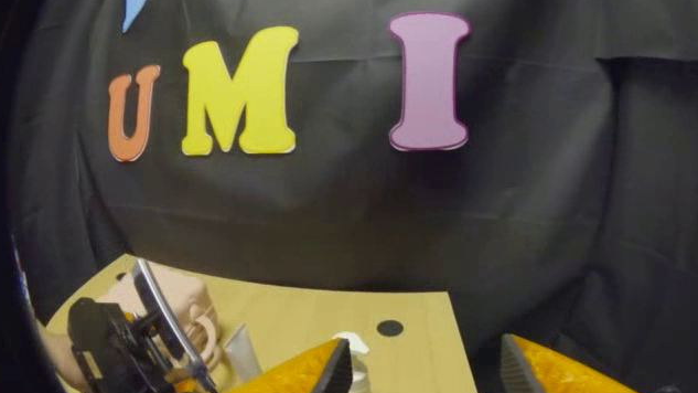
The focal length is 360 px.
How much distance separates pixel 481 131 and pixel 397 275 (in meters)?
0.437

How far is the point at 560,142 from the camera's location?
0.693 m

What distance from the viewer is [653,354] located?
48.8cm

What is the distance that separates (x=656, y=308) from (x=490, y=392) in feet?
2.094

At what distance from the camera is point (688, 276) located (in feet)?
1.436

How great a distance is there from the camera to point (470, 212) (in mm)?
754

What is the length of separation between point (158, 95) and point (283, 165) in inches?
18.23

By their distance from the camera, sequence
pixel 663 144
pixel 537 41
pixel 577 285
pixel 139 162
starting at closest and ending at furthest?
pixel 663 144
pixel 537 41
pixel 577 285
pixel 139 162

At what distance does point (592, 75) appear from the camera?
0.642 meters

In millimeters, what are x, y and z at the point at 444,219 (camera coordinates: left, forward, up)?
(-218, 765, -60)

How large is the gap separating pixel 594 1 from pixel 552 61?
0.270 m

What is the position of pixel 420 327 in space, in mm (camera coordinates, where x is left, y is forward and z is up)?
(-139, 674, -317)

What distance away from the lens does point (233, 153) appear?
2.662 feet

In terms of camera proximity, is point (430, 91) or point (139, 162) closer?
point (430, 91)

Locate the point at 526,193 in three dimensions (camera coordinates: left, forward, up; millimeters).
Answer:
(-412, 727, 6)

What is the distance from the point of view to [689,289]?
42.9 centimetres

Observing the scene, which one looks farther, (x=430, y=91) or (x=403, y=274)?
(x=403, y=274)

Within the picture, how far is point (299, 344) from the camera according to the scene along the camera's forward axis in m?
0.640

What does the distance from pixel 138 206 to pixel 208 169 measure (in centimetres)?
32.2

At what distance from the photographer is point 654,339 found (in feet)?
1.629

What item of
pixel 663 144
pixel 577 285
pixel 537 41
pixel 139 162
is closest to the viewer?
pixel 663 144

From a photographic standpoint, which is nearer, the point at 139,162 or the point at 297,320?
the point at 297,320

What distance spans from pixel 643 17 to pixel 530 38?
0.298m
